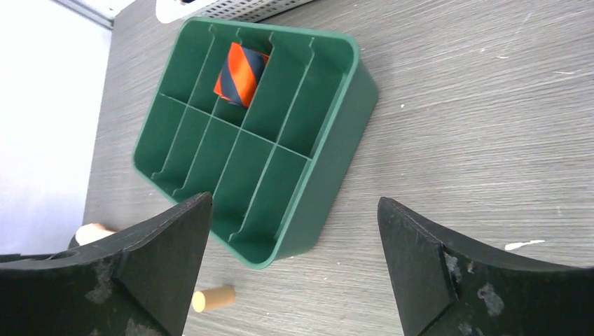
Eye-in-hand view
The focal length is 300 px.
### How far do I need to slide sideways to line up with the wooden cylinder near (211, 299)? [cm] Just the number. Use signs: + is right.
-10.5

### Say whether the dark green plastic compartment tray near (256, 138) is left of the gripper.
yes

